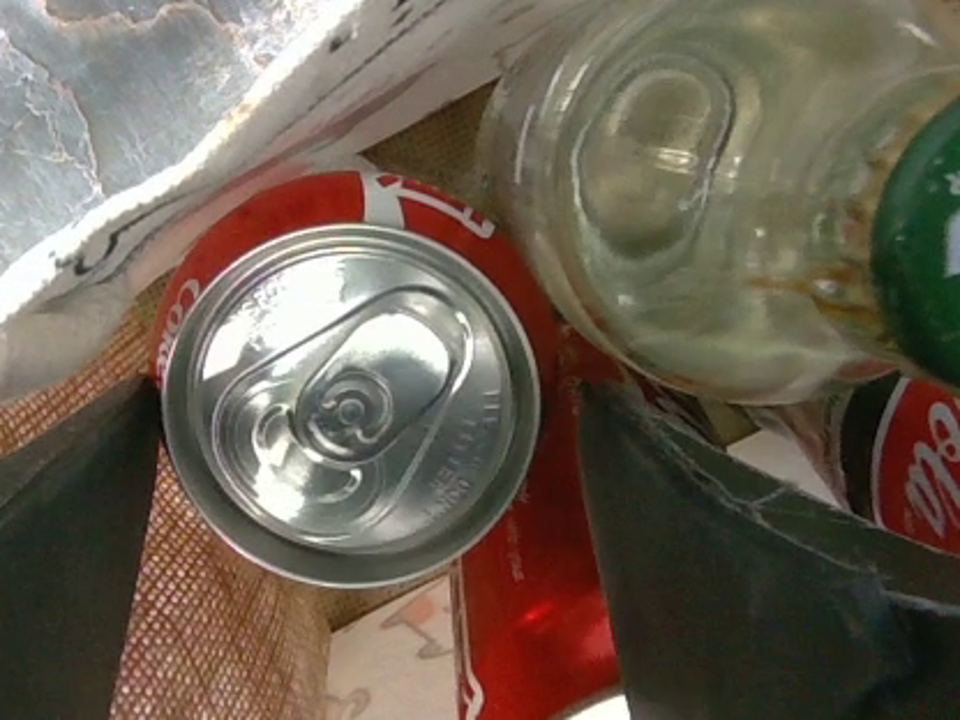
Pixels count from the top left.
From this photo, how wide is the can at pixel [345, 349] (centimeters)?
About 5.9 centimeters.

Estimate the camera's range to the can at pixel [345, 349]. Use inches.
About 5.1 inches.

